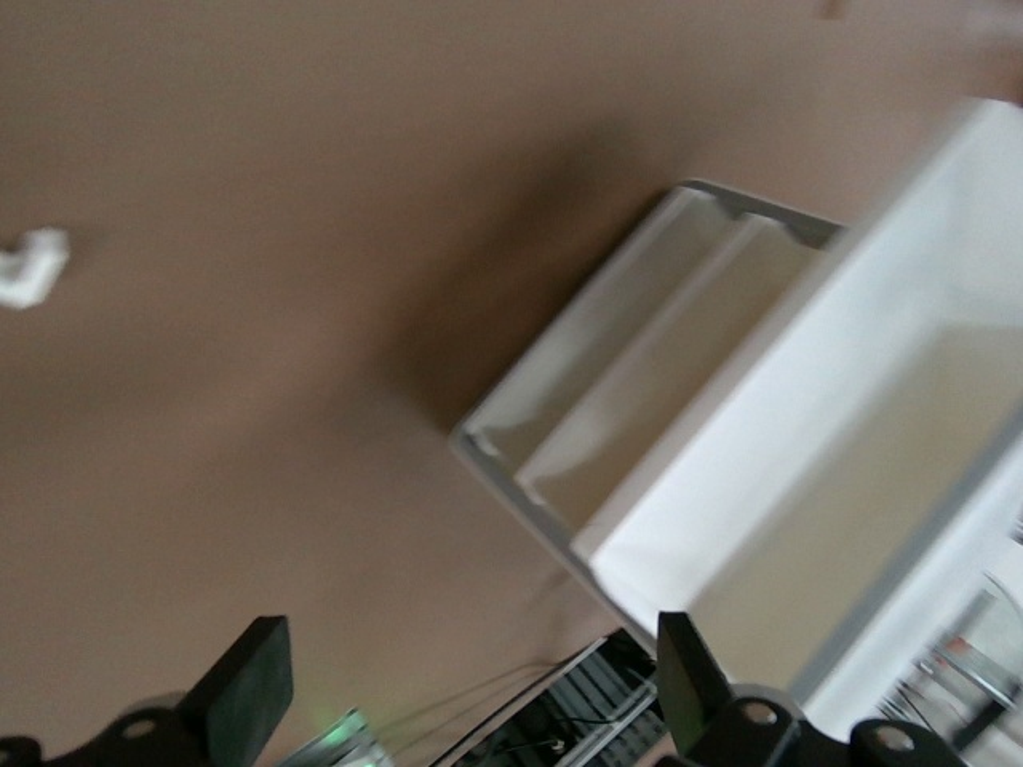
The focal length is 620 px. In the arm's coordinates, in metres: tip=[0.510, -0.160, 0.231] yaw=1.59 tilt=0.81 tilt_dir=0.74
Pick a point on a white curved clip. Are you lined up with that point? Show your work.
White curved clip: pixel (29, 270)
Where the gripper would land if lowered straight down: (233, 288)
Gap right in the picture: about -0.073 m
Gap up in the picture: about 0.040 m
Picture right, in the arm's axes = (cos(yaw), sin(yaw)) = (cos(1.59), sin(1.59)) = (-0.019, 1.000)
Picture up, in the arm's axes = (-sin(yaw), cos(yaw)) = (-1.000, -0.019)
Move = gap right * picture right + gap up * picture up = -0.073 * (-0.019, 1.000) + 0.040 * (-1.000, -0.019) = (-0.039, -0.074) m
Goal = tip + move = (0.510, -0.160) + (-0.039, -0.074) = (0.471, -0.234) m
Length of the move = sqrt((-0.039)^2 + (-0.074)^2) = 0.084 m
Lined up (within 0.02 m)? 0.084 >= 0.02, so no
